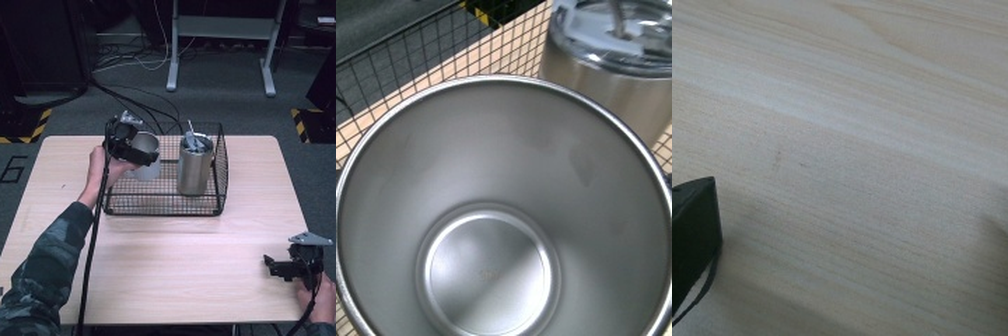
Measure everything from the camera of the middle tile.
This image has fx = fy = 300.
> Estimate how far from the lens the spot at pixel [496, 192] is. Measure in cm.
Its depth is about 11.6 centimetres.
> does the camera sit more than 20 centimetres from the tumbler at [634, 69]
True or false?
false
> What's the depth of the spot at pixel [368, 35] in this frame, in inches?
Around 54.4 inches.
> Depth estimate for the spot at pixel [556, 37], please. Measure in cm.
The camera is 16.8 centimetres from the spot at pixel [556, 37].
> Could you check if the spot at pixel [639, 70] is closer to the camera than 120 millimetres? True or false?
false
